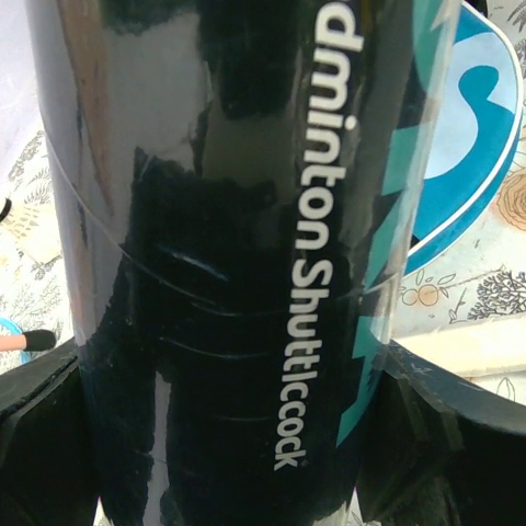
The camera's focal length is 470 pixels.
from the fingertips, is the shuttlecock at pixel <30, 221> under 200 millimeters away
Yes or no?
no

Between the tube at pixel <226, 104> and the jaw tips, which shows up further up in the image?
the tube at pixel <226, 104>

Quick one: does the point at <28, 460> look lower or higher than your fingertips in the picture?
lower

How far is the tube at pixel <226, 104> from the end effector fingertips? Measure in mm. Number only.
102

